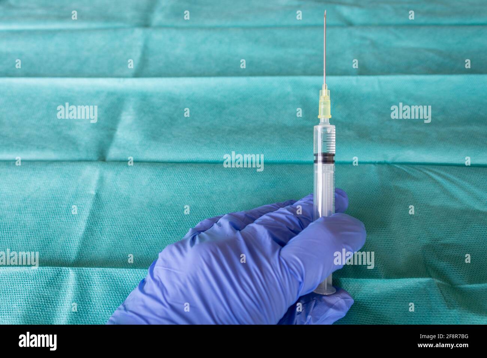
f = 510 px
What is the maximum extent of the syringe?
I'd guess 15 cm.

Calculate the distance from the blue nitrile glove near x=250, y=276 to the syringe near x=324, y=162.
That's roughly 7 cm.

